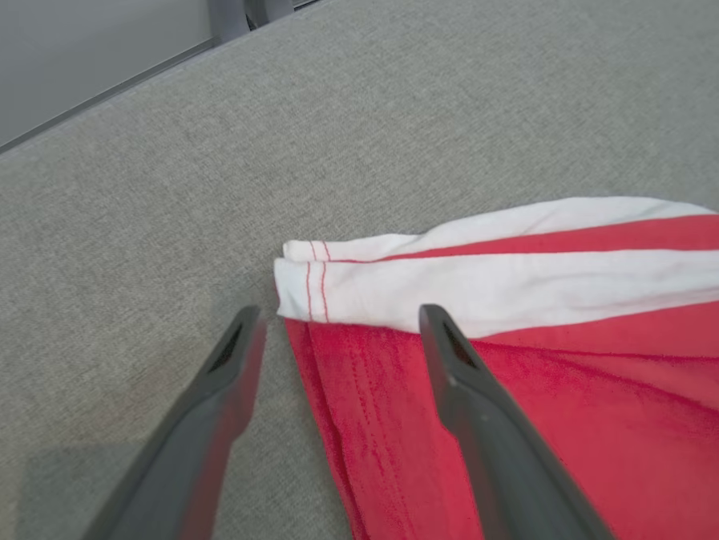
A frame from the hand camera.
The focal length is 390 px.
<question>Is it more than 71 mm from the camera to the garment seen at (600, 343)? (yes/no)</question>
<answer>yes</answer>
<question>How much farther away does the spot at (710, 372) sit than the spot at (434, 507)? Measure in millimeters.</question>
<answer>29 mm</answer>
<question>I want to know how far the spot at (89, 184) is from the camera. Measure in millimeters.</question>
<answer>151 mm</answer>
